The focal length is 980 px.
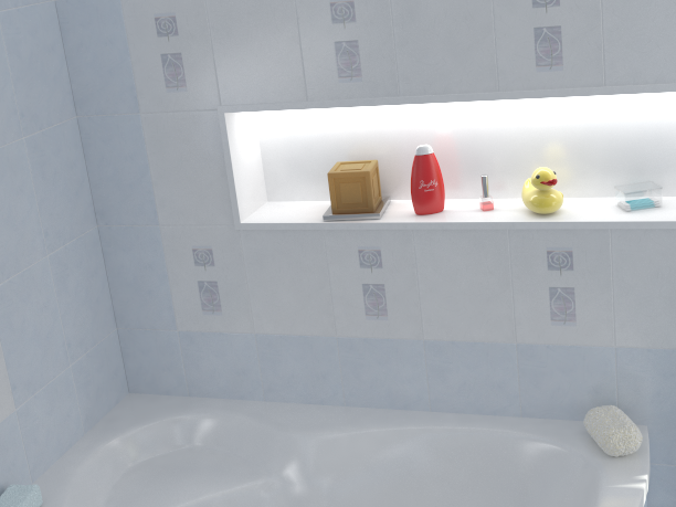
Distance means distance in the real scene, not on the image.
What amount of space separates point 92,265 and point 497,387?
48.0 inches

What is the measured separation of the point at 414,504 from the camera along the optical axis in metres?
2.69

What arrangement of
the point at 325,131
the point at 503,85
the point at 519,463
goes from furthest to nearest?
the point at 325,131, the point at 519,463, the point at 503,85

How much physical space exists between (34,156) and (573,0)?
1456 millimetres

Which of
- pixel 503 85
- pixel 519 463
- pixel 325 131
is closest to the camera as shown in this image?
pixel 503 85

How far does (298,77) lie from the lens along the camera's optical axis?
100 inches

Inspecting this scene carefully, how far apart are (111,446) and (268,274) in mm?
668

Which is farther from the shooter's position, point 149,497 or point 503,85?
point 149,497

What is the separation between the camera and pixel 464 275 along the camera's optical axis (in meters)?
2.59

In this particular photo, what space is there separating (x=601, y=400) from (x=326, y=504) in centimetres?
78

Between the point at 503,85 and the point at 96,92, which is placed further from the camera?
the point at 96,92

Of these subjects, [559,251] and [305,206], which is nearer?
[559,251]

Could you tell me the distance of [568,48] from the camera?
2.30 m

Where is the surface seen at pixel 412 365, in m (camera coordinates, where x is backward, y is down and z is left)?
(-2.74, 0.31, -0.21)

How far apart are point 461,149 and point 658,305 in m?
0.66

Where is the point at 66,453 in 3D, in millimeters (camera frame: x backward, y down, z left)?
(-2786, 558, 760)

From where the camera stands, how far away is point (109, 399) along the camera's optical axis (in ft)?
9.83

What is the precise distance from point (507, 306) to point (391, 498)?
0.61 m

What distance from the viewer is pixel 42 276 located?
8.77ft

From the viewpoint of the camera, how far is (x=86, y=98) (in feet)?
9.10

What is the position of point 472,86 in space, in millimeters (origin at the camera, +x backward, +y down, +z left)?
(-2405, -413, -333)

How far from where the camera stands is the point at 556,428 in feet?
8.58

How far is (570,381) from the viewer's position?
2601mm
